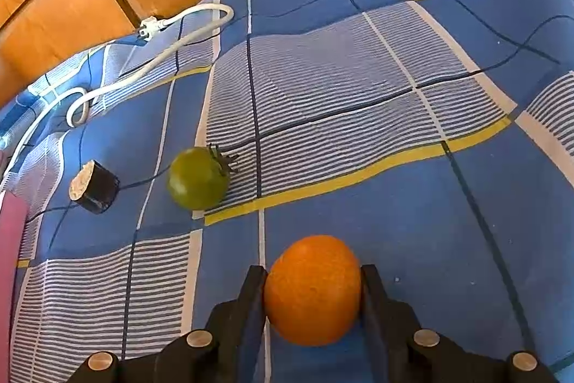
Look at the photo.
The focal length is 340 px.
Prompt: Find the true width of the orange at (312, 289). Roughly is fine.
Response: 33 mm

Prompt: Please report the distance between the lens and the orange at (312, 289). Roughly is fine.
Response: 100 mm

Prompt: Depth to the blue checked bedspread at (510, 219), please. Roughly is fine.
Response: 113 mm

